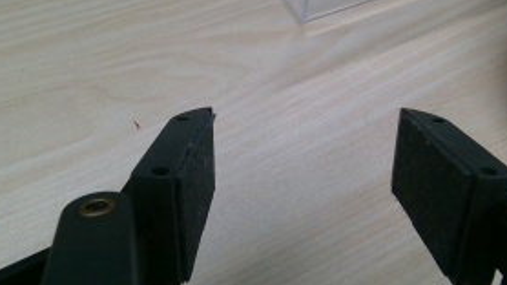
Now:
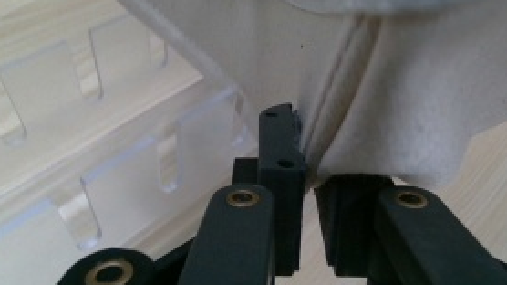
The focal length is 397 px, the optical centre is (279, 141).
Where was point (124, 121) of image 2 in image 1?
out of view
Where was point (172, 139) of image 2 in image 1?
out of view
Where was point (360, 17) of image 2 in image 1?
out of view
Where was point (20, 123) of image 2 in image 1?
out of view
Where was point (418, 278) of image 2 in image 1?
on the gripper
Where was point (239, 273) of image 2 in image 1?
on the gripper
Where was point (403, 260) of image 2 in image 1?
on the gripper
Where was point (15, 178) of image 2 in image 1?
out of view
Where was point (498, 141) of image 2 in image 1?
out of view
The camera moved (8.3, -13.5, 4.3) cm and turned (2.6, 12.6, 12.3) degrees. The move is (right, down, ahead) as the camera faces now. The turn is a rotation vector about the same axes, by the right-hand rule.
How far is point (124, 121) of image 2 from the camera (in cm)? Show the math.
Match in image 1: out of view, so can't triangulate
Estimated depth ≈ 22.1 cm
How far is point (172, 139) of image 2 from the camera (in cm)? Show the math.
Match in image 1: out of view, so can't triangulate
Estimated depth ≈ 15.1 cm
